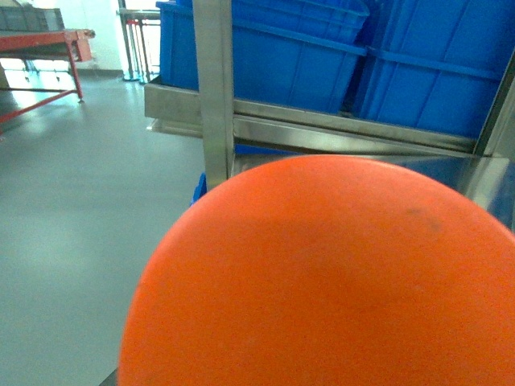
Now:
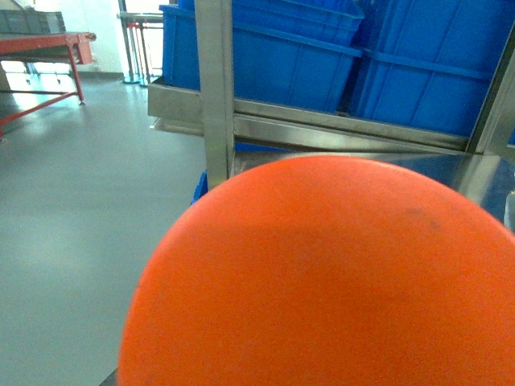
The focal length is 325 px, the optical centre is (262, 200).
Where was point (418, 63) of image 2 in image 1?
[424, 63]
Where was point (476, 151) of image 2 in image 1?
[484, 153]
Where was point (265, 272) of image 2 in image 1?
moved
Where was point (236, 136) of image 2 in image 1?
[235, 138]
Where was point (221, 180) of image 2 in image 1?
[221, 181]
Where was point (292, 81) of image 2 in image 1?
[294, 81]
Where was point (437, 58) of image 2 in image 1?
[444, 57]
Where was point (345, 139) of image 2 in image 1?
[348, 141]
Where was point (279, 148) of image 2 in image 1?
[280, 150]
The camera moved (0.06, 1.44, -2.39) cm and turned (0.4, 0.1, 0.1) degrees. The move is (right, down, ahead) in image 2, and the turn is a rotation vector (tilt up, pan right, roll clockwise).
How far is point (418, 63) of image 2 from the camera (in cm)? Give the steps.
In image 1: (424, 63)
Lens distortion: small
Corrected for the turn = (424, 63) rotated by (-0.4, -0.1, -0.1) degrees = (423, 66)
Shift in x = 423 - 418 = 5 px, too small to triangulate
Estimated depth ≈ 71.2 cm
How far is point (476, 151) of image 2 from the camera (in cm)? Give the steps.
In image 1: (484, 153)
Lens distortion: small
Corrected for the turn = (484, 153) rotated by (-0.4, -0.1, -0.1) degrees = (483, 155)
Shift in x = 483 - 476 = 7 px, too small to triangulate
Estimated depth ≈ 74.7 cm
